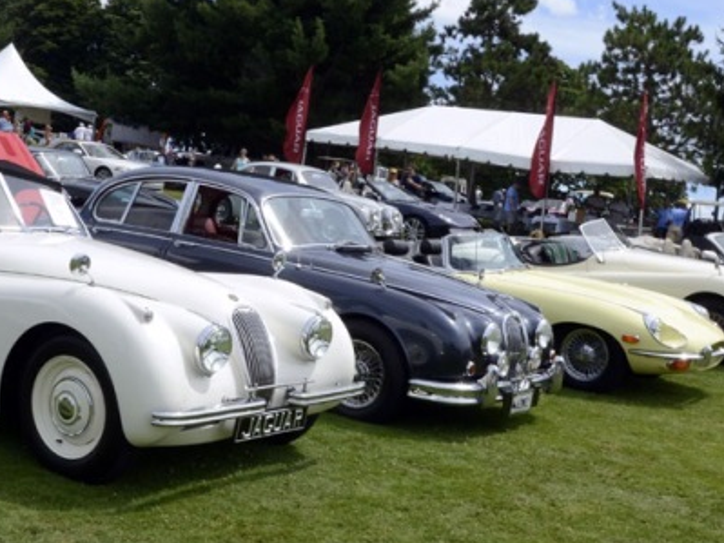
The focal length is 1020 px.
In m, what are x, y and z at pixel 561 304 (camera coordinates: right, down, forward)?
(1.79, 0.28, 9.40)

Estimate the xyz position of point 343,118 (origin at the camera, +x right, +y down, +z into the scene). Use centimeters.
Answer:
(-75, -627, 4183)

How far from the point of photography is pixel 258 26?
39.8 meters

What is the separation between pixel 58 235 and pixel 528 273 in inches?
205

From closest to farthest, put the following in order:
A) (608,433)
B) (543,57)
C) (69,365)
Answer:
(69,365) → (608,433) → (543,57)

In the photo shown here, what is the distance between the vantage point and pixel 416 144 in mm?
27139

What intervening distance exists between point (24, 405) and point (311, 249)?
3004 millimetres

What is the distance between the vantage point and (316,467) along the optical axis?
19.8 feet

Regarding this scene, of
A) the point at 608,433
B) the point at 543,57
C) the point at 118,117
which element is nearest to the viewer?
the point at 608,433

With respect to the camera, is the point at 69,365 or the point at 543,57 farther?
the point at 543,57

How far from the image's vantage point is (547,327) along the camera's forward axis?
26.0ft

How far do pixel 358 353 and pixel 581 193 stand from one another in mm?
48899

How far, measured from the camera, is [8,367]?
5.31m

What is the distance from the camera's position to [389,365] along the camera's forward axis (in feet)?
23.5

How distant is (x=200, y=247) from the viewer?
7859mm

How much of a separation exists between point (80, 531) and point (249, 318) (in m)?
1.43

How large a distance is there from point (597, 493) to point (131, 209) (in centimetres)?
435

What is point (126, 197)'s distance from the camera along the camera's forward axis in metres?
8.55

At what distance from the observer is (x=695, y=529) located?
584 centimetres

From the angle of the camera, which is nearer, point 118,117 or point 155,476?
point 155,476

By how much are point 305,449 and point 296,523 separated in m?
1.31

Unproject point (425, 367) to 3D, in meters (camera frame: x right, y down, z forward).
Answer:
(0.42, 0.65, 7.06)

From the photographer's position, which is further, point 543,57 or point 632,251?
point 543,57
